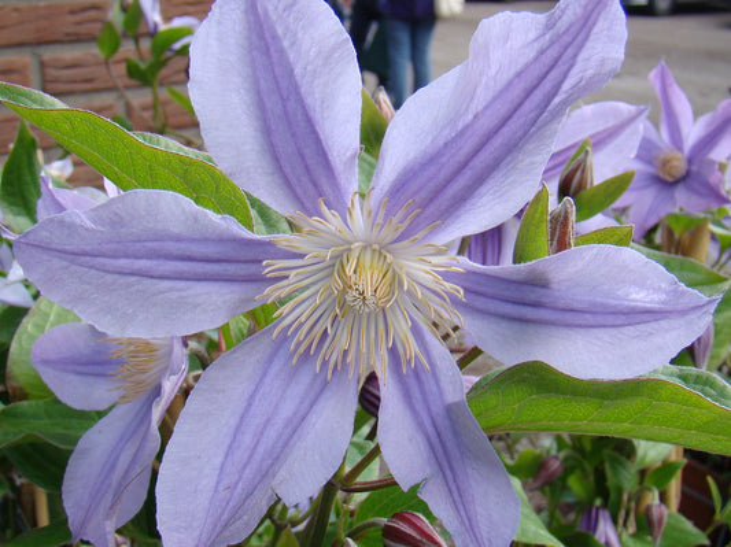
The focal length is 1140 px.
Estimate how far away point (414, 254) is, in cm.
26.9
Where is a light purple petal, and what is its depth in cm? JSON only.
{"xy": [146, 265], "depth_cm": 24.7}
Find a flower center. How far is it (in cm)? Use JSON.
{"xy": [361, 288], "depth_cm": 26.9}
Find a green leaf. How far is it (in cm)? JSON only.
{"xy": [24, 347], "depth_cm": 33.5}
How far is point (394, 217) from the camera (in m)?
0.262
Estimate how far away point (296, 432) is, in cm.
26.0
